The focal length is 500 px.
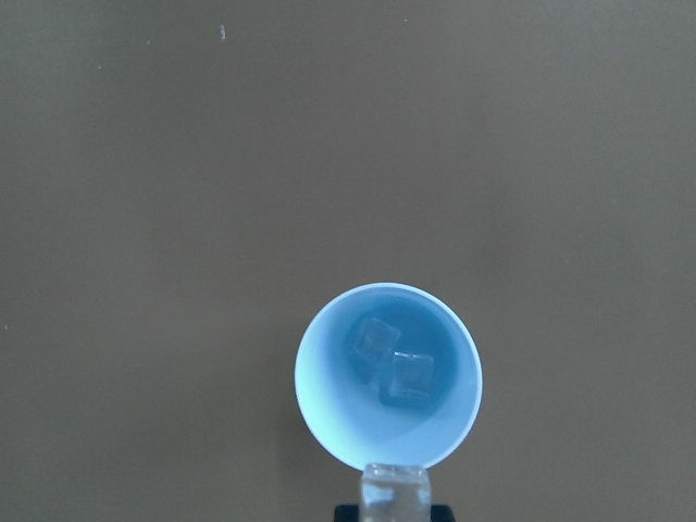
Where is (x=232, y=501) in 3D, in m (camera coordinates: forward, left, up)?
(0.297, 0.069, -0.143)

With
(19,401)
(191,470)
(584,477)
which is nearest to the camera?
(584,477)

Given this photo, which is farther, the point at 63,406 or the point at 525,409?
the point at 63,406

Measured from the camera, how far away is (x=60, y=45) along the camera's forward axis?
33.9 cm

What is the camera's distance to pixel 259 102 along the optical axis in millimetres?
310

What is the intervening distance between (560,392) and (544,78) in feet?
0.56

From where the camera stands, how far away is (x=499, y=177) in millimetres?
281

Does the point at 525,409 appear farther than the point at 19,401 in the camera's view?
No

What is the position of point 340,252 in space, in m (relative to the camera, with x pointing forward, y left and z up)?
(0.295, 0.005, 0.004)

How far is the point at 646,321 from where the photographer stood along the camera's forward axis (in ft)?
0.86

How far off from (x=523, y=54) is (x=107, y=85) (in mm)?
262

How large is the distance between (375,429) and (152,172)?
21.0cm

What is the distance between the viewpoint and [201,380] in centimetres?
30.5

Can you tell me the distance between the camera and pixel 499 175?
0.923ft

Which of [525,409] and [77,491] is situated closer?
[525,409]

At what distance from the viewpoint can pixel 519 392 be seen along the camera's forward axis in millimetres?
272

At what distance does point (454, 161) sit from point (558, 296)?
94mm

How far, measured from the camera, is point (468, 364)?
0.21 metres

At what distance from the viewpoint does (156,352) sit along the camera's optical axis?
0.31 meters

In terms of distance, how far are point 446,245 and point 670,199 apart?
119 millimetres

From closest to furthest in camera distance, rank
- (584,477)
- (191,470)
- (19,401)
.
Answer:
(584,477) < (191,470) < (19,401)

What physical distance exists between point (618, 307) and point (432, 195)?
0.12m

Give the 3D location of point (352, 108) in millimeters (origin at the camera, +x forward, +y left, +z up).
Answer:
(299, -2, 90)
